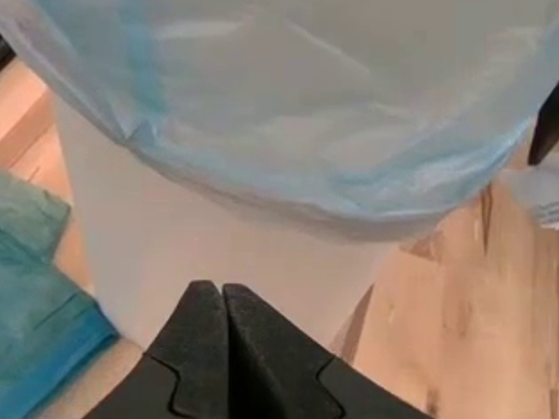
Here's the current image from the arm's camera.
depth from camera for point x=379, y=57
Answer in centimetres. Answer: About 16 cm from the camera.
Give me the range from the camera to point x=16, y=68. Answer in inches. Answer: Somewhere near 20 in.
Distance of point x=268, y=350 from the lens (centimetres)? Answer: I'd estimate 8 cm.
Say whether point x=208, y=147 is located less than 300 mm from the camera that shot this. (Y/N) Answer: Y
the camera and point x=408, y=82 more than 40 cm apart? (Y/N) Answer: N
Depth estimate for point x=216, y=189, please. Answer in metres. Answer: Close to 0.17 m.
